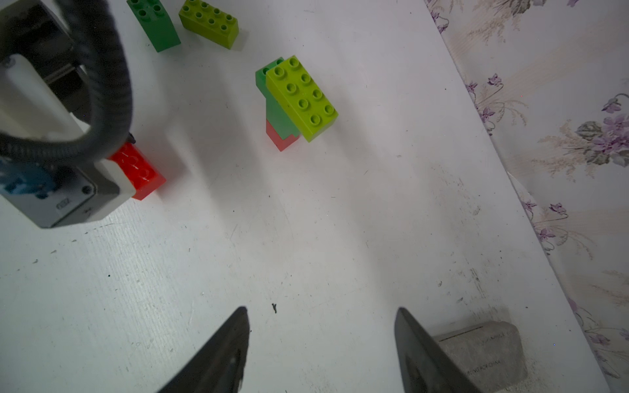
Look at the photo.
<question>Relative to the gripper, is the part-built spoon at (299, 99) on the left? (yes/no)</question>
<answer>Yes</answer>
<question>Along the approach vector, what's the offset from the TCP to the loose dark green brick at (155, 24)? No need to be exact.</question>
<answer>246 mm</answer>
<question>to point at the lime brick at (208, 21) how must the gripper move in left right and up down
No need to be exact.</question>
<answer>143 mm left, 148 mm up</answer>
<question>How far should the hand move laterally to line up with the grey block at (482, 353)? No need to be exact.</question>
<answer>214 mm right</answer>
<question>Should the TCP slide left or right to align with the loose dark green brick at (155, 24)?</question>
<answer>Left</answer>
<question>Vertical offset of the part-built spoon at (299, 99) w.r.t. gripper axis, gripper frame. No need to be exact.</question>
<answer>72 mm up</answer>
<question>how far till the fingertips are even with the part-built spoon at (299, 99)
No need to be exact.</question>
<answer>138 mm</answer>
<question>In the wrist-mounted camera's picture, how far above or below the tool's aim does the loose dark green brick at (155, 24) appear? No need to be exact.</question>
<answer>139 mm up</answer>
